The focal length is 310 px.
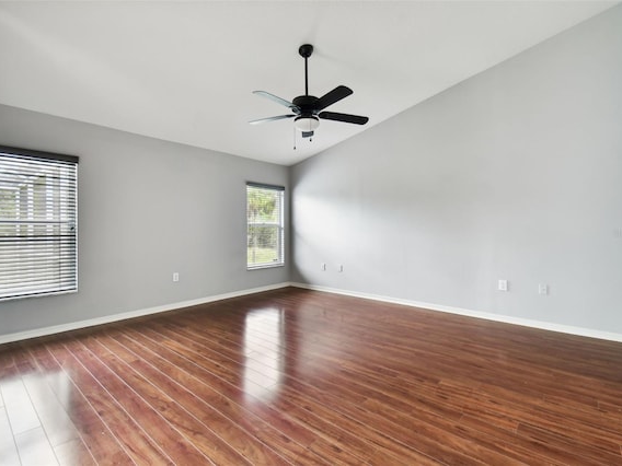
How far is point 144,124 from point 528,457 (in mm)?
4776

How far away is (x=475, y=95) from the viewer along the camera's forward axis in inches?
168

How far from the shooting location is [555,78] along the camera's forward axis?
12.3 ft

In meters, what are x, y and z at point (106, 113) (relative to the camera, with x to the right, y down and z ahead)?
(-2.41, -1.41, 3.59)

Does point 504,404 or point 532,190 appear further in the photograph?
point 532,190

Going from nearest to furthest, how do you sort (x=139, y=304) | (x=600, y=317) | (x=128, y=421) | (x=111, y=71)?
1. (x=128, y=421)
2. (x=111, y=71)
3. (x=600, y=317)
4. (x=139, y=304)

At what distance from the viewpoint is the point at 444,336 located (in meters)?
3.51

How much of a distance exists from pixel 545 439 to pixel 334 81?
3693mm

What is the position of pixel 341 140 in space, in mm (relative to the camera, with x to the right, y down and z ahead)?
(531, -1657, 5577)

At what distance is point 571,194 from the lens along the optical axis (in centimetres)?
366

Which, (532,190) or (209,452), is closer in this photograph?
(209,452)

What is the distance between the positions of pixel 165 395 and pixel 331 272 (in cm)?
389

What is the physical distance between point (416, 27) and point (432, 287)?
3312 millimetres

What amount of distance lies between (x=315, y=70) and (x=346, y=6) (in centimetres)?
80

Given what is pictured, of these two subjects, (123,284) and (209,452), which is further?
(123,284)

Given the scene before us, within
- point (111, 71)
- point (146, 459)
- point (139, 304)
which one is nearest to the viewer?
point (146, 459)

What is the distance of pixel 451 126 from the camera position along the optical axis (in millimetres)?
4472

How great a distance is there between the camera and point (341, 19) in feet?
9.34

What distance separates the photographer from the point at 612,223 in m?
3.43

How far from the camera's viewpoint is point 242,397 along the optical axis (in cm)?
219

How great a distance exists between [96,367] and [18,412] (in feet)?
2.19

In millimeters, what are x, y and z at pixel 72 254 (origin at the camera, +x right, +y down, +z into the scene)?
(-2825, 254, 3591)

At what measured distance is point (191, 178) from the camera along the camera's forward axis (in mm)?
4740
